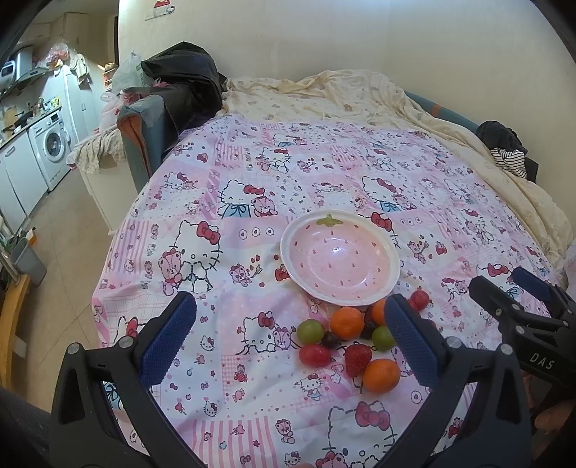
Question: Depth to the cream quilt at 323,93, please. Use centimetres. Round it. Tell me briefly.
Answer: Maybe 122 centimeters.

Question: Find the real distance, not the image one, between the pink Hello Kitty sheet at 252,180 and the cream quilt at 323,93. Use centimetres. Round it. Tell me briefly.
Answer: 111 centimeters or so.

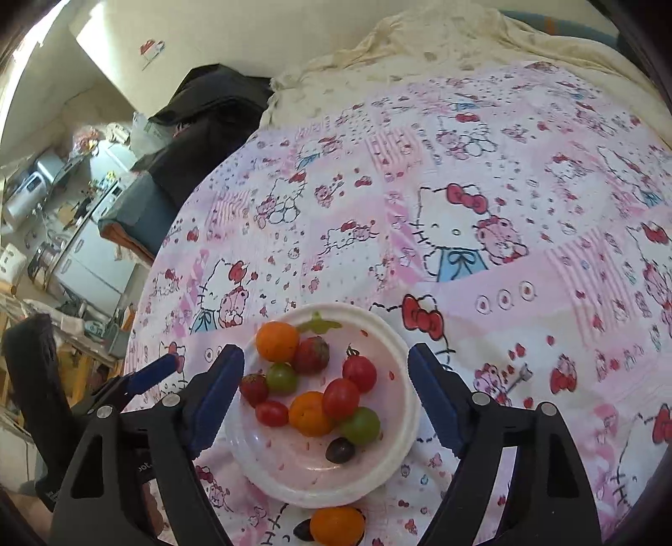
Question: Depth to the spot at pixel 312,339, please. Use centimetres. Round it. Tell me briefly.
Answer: Maybe 24 centimeters.

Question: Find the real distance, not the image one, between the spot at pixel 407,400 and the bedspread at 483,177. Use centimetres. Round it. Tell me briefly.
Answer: 27 centimeters or so.

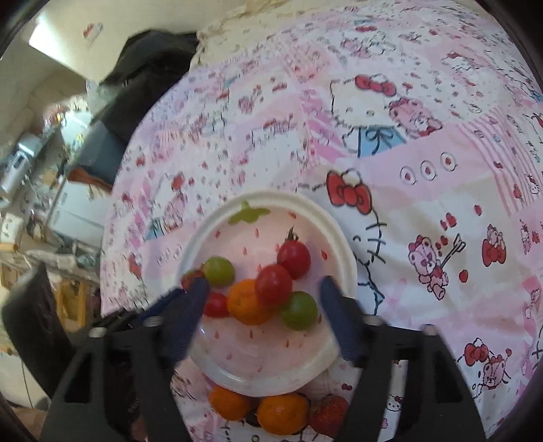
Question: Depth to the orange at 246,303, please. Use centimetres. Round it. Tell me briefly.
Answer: Maybe 16 centimeters.

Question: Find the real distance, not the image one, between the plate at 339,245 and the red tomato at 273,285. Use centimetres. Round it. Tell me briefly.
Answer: 6 centimeters or so.

